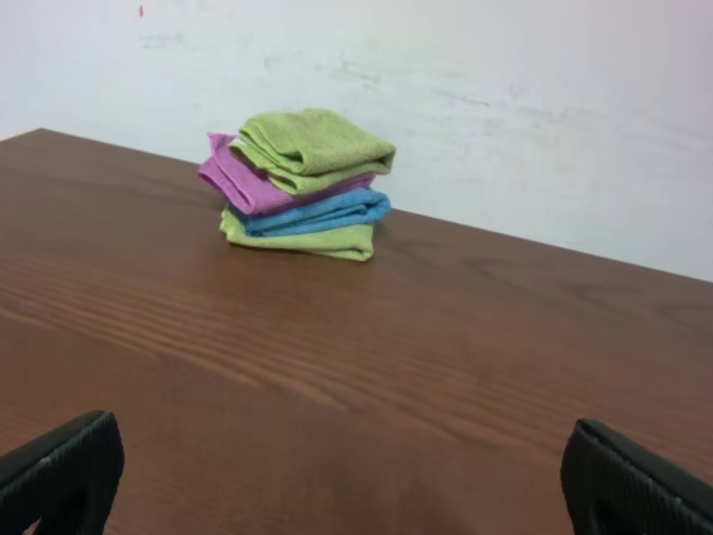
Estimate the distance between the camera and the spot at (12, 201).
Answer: 484 mm
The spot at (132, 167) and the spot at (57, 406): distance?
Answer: 399 mm
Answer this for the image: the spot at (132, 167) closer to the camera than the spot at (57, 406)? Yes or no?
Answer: No
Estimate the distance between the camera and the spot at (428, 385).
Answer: 358 mm
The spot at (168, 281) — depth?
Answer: 412 mm
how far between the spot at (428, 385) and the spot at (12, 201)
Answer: 456 mm
